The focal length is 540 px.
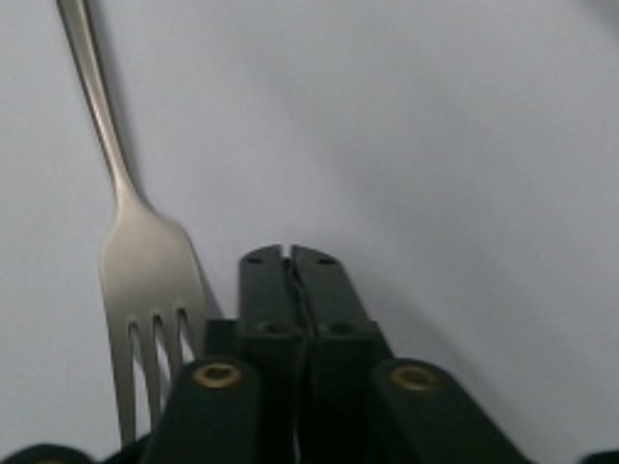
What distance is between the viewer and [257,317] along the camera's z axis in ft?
0.26

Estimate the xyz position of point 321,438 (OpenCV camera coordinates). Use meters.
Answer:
(0.002, 0.030, 0.077)

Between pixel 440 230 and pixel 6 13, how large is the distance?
11.9cm

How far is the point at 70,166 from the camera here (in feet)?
0.40

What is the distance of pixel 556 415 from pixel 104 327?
0.10m

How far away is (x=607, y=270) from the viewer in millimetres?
126

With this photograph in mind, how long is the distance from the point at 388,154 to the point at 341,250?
25mm

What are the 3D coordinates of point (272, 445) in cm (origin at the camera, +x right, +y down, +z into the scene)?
(-0.5, 3.1, 7.7)

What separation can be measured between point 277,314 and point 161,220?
48 mm

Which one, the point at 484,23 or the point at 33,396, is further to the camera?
the point at 484,23

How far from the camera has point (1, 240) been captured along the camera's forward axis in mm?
118

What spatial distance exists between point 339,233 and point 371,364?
5.0cm

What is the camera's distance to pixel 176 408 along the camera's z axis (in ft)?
0.20

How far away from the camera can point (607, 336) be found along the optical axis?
123 millimetres

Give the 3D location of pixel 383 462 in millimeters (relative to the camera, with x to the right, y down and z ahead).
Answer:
(9, 29, 67)

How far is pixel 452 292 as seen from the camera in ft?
0.40

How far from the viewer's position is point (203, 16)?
131 mm

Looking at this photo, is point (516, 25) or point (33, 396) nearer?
point (33, 396)

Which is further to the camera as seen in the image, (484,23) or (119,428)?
(484,23)

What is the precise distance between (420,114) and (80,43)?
0.276 ft

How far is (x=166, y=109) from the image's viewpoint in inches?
4.97
